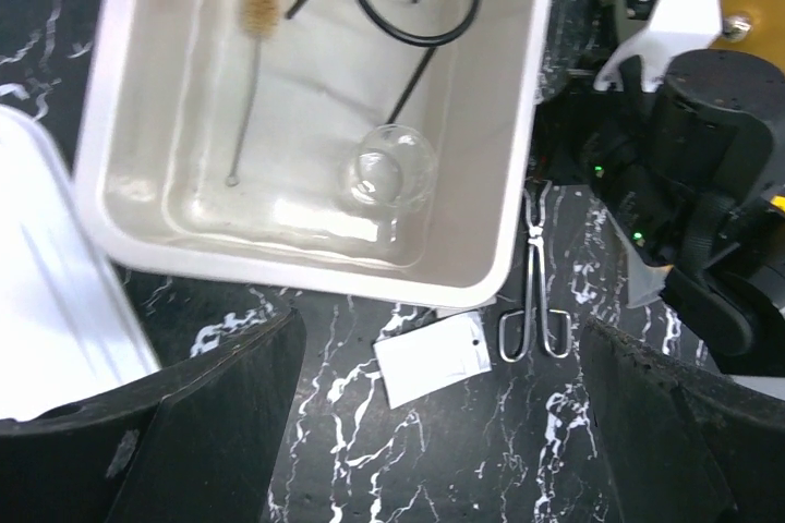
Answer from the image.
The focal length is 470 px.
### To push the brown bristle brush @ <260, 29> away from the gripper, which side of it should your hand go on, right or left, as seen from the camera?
right

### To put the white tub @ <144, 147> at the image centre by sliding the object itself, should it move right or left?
right

